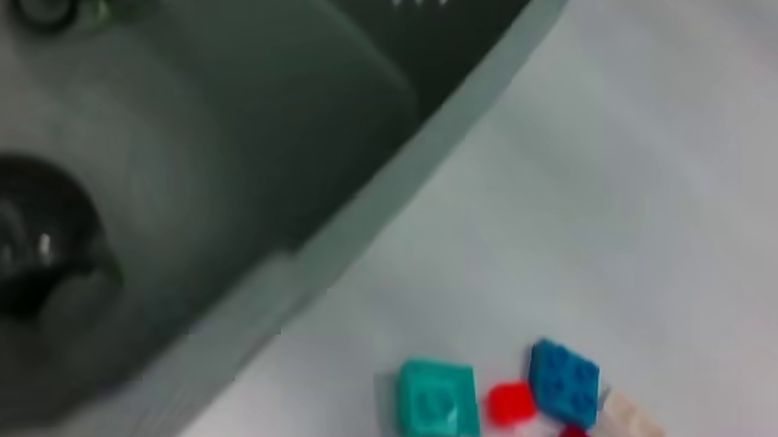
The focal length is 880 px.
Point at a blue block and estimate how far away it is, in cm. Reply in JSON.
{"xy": [564, 378], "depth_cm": 40.0}
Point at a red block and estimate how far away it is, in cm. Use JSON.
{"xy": [509, 403], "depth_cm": 37.8}
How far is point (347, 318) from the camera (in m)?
0.380
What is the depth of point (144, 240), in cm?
35.7
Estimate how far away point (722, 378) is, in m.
0.453
